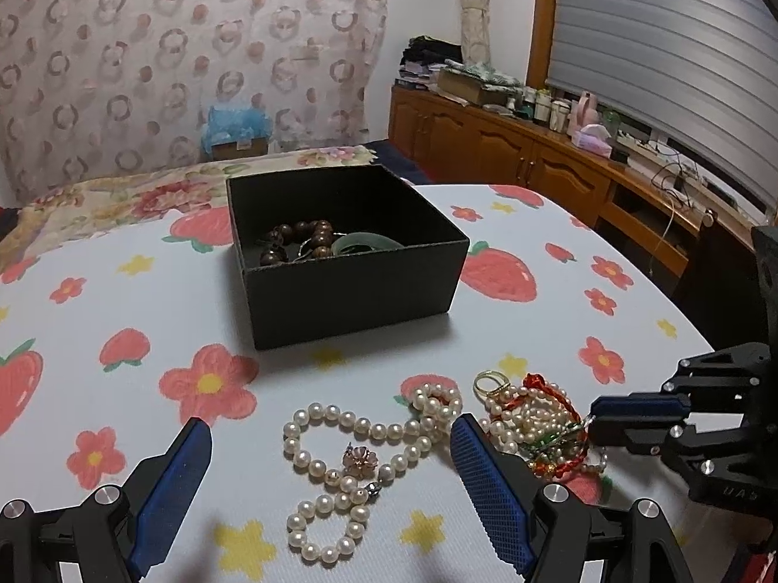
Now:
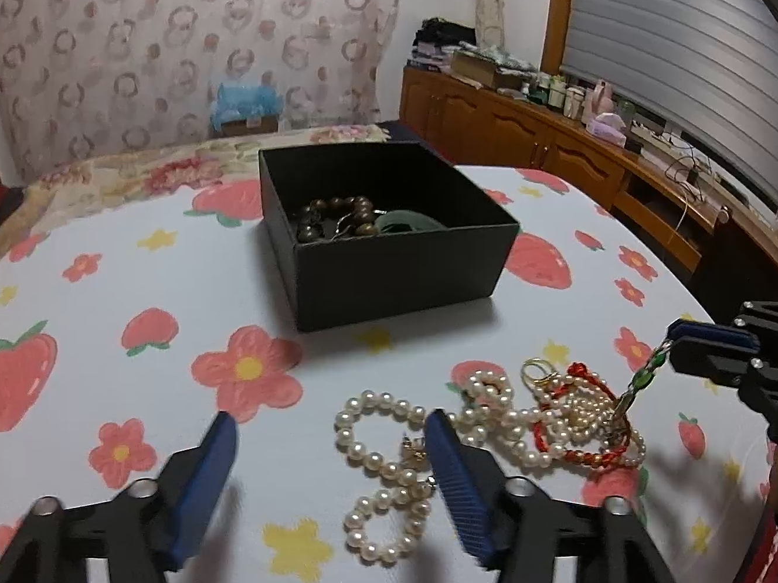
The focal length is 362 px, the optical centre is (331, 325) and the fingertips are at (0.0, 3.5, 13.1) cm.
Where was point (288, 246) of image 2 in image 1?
[240, 271]
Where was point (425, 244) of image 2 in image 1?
[377, 264]
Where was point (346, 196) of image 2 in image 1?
[311, 220]
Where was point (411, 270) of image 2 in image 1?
[361, 290]
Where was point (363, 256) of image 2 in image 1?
[317, 277]
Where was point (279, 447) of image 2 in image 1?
[233, 456]
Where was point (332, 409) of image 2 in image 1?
[282, 420]
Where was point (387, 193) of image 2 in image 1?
[350, 216]
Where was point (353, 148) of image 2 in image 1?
[318, 174]
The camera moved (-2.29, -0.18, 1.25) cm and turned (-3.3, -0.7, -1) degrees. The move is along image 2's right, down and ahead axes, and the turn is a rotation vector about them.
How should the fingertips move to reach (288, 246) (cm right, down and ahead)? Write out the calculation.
Same point in image 1: (240, 271)
Lens distortion: small
Corrected for the turn = (240, 271) rotated by (3.3, 0.7, 1) degrees = (245, 248)
Parallax in x = 245 - 288 = -43 px
Pixels from centre = 245 - 331 = -86 px
Depth = (focal length · move right - pixels from centre · move ahead) / parallax = (362 · (-2.29) - (-86) · 1.25) / (-43) = (-828.98 - (-107.5)) / (-43) = -721.48 / (-43) = 16.8 cm
Right of the camera = (x - centre x) · depth / focal length = (288 - 331) · 16.8 / 362 = -2.0 cm
Down from the camera = (y - centre y) · depth / focal length = (246 - 325) · 16.8 / 362 = -3.7 cm
Offset = (right, down, depth) - fingertips = (-2.0, -3.7, 16.8) - (0.0, 3.5, 13.1) = (-2.0, -7.2, 3.7) cm
Between the fingers? no
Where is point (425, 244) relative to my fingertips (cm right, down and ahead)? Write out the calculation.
Same point in image 1: (377, 264)
Lens distortion: too large to triangulate
Estimated depth ≈ 16.8 cm
Right of the camera ≈ 4.5 cm
Down from the camera ≈ -3.9 cm
Offset = (right, down, depth) - fingertips = (4.5, -3.9, 16.8) - (0.0, 3.5, 13.1) = (4.5, -7.4, 3.7) cm
Between the fingers? no
